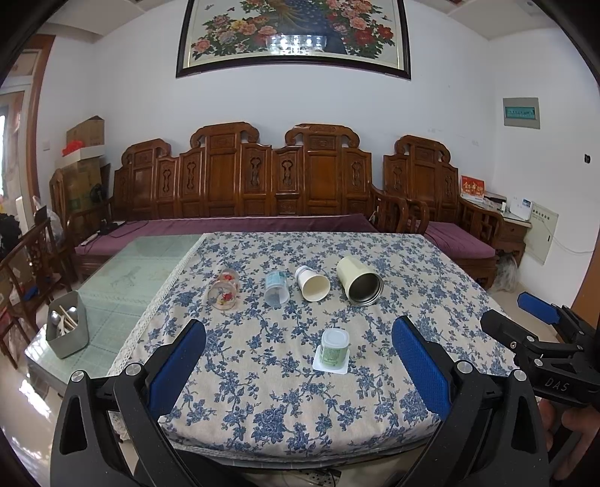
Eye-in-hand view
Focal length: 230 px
[request] Give the depth of the spot at (376,72) relative to the camera.
[reply] approximately 1.26 m
[request] between the spot at (441,125) and the spot at (159,396) which is further from camera
[reply] the spot at (441,125)
[request] How far is the spot at (474,259) from where the picture was taken?
[reply] approximately 1.07 m
[request] Give me the range from the camera to the spot at (134,188).
[reply] approximately 1.48 m
[request] How far away from the viewer does the spot at (186,139) sit?
[reply] approximately 1.44 m
[request] Is distance camera to the spot at (239,89) smaller than 0.57 m? (Y/N)
[reply] N
